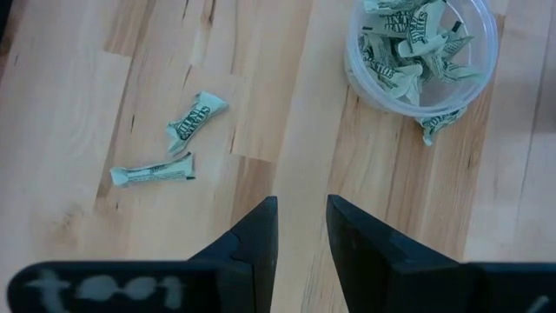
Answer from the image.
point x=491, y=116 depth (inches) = 9.8
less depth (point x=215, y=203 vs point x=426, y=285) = point x=426, y=285
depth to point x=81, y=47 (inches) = 8.6
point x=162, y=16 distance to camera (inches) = 8.9
